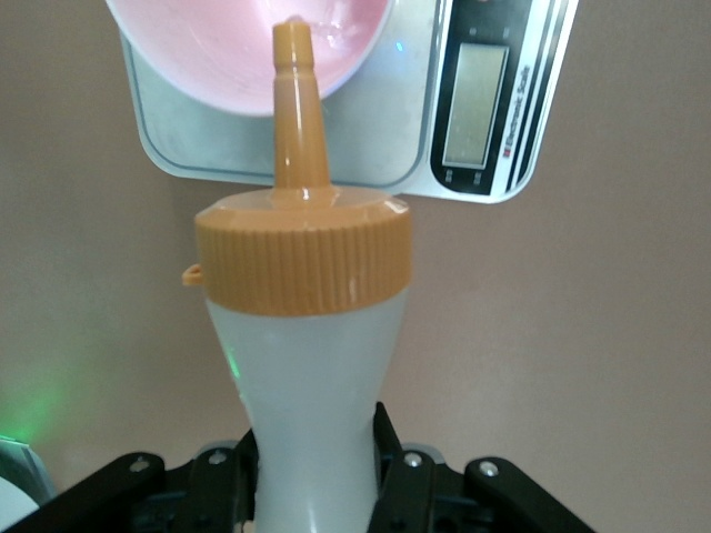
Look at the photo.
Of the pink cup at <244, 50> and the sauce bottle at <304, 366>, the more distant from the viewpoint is the pink cup.
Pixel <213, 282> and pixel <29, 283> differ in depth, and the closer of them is pixel <213, 282>.
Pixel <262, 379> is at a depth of 9.6 cm.
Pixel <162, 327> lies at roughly 33.1 cm from the camera.
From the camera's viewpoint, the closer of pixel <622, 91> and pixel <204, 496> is pixel <204, 496>.
